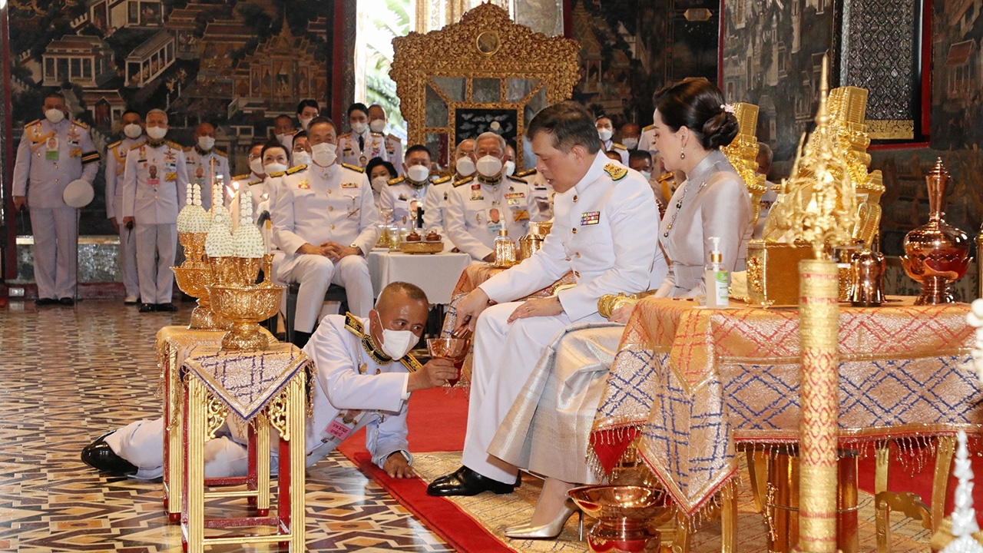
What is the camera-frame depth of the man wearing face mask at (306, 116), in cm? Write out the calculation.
Edges: (306, 98), (306, 130)
True size across the line of sight ~ 38.6 cm
Size in pixels = 130 - 98 = 32 px
Focal length ~ 1120 px
Distance = focal length * true size / size in pixels = 1120 * 38.6 / 32 = 1351.0 cm
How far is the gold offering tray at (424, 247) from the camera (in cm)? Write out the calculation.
Edges: (399, 247), (443, 247)
True size across the line of sight ~ 33.3 cm
Size in pixels = 443 - 399 = 44 px
Distance = focal length * true size / size in pixels = 1120 * 33.3 / 44 = 847.6 cm
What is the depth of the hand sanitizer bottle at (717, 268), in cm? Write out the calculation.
Edges: (716, 237), (716, 308)
True size across the line of sight ~ 18.5 cm
Size in pixels = 308 - 237 = 71 px
Distance = focal length * true size / size in pixels = 1120 * 18.5 / 71 = 291.8 cm
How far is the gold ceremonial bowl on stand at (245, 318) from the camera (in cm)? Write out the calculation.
Edges: (209, 289), (283, 289)
True size across the line of sight ~ 22.7 cm
Size in pixels = 283 - 209 = 74 px
Distance = focal length * true size / size in pixels = 1120 * 22.7 / 74 = 343.6 cm
